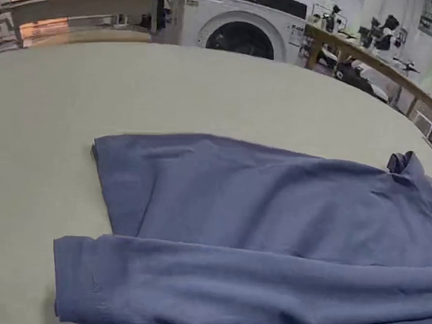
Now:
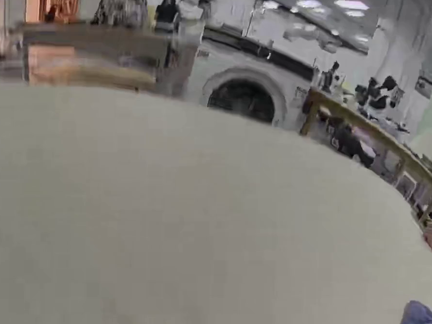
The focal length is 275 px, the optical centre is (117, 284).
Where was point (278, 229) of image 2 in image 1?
[273, 130]
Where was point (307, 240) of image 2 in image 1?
[305, 139]
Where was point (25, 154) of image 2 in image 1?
[27, 98]
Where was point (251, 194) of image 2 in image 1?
[244, 105]
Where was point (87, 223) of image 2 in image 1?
[86, 134]
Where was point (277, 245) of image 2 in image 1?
[272, 141]
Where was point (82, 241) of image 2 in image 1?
[81, 145]
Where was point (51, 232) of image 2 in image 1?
[54, 143]
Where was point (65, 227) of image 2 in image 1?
[66, 138]
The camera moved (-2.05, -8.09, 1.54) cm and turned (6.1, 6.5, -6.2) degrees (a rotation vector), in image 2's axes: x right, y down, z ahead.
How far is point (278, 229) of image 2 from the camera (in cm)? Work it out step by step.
Same point in image 1: (273, 130)
Lens distortion: too large to triangulate
Depth by eye ≈ 32.8 cm
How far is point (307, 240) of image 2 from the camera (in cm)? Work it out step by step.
Same point in image 1: (305, 139)
Lens distortion: too large to triangulate
Depth by eye ≈ 32.9 cm
